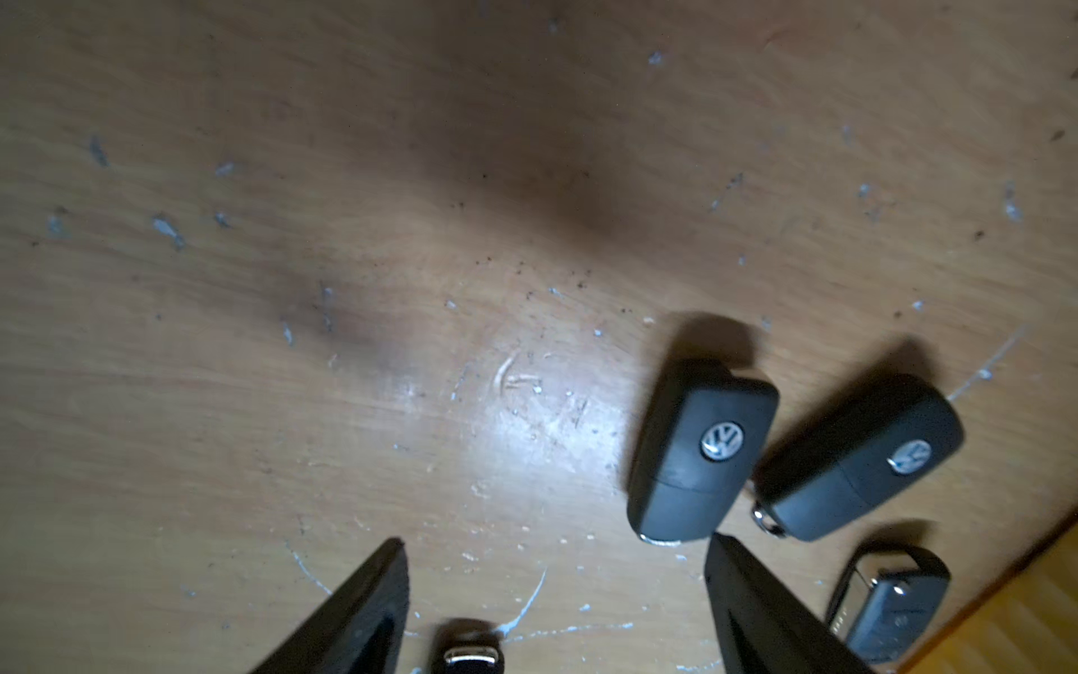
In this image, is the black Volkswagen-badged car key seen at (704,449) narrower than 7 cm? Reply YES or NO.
YES.
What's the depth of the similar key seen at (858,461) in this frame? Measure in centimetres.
Around 12.2 cm.
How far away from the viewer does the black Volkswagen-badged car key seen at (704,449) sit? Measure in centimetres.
Maybe 11.3 cm.
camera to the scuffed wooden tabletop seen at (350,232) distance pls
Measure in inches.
Approximately 3.8 in.
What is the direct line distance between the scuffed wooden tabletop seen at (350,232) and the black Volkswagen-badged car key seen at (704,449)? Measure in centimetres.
Roughly 11.3 cm in a straight line.
